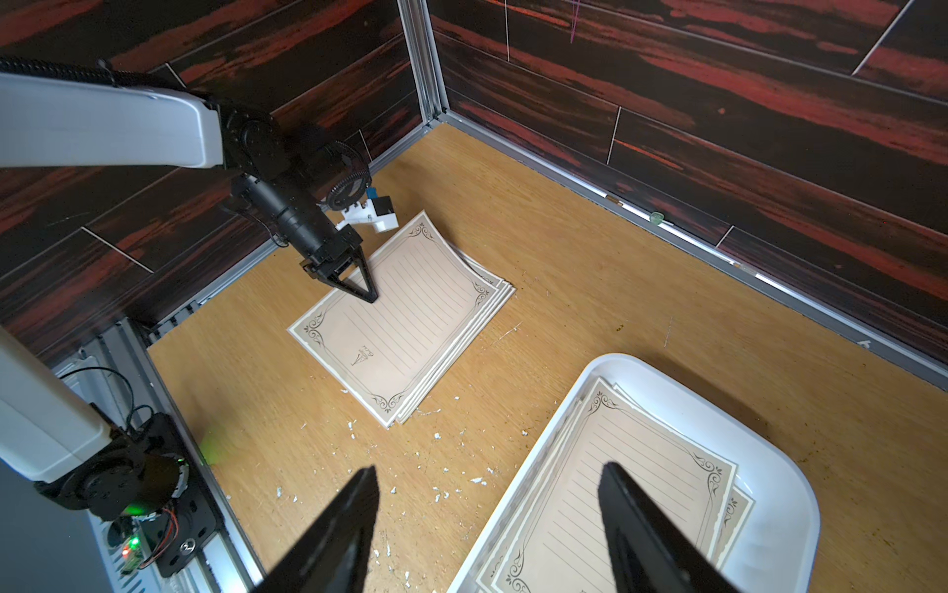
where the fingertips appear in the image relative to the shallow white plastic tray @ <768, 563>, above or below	Above.
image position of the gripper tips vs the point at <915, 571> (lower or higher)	Higher.
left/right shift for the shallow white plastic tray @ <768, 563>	Right by 28.3 cm.
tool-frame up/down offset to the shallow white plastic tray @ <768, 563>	Down by 27.9 cm.
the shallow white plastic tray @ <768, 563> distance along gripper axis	12.1 cm.
